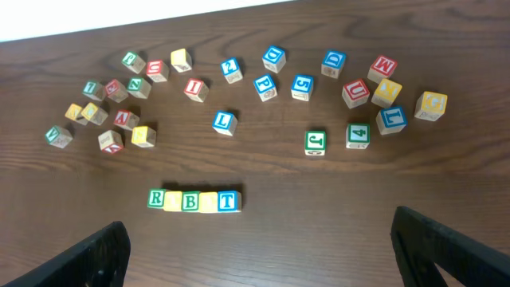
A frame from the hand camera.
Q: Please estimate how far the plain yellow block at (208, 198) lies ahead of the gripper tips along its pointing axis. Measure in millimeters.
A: Roughly 256mm.
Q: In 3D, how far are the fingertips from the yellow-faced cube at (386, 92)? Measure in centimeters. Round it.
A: 37cm away.
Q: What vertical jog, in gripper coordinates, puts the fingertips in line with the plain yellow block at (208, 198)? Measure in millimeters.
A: The gripper should go 174mm down.
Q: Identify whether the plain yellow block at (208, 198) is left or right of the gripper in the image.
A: I'd say left.
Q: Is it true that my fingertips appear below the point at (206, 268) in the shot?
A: No.
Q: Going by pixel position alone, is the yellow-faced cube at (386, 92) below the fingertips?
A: No.
